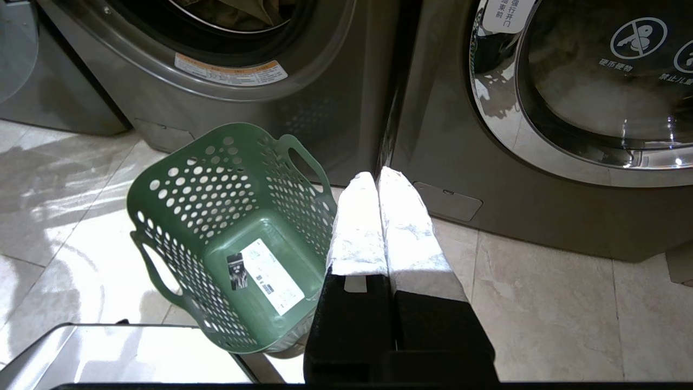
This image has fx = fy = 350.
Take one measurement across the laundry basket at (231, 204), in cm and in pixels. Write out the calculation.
True size: about 39.8 cm
Opposite edges: (207, 337), (246, 123)
Size in pixels = sqrt((246 - 207)^2 + (337 - 123)^2) = 218 px
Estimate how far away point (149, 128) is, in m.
0.919
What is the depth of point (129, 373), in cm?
51.8
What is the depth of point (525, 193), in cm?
72.9
